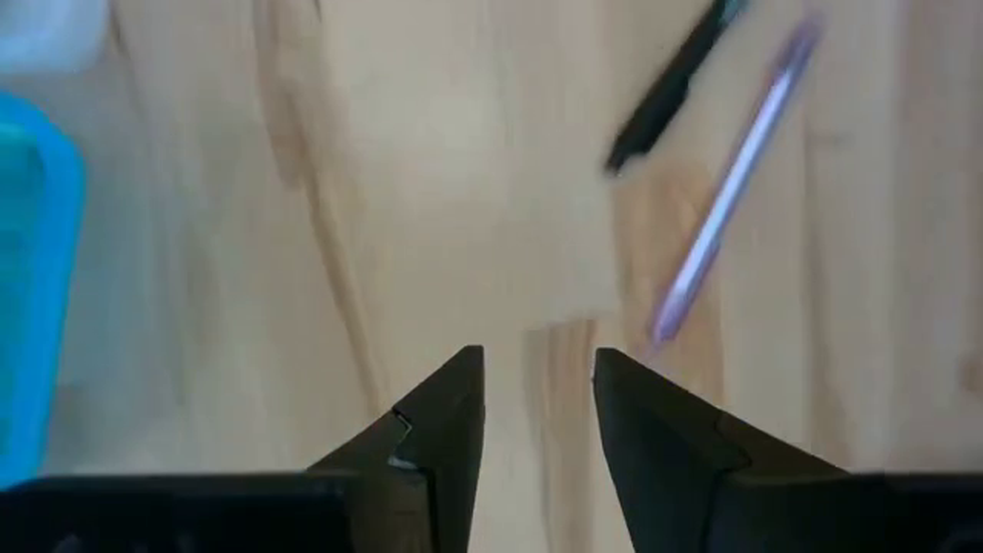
How far off is the pink pen at (x=730, y=194) from the hand's fingertips?
A. 22cm
B. 8cm
C. 13cm
C.
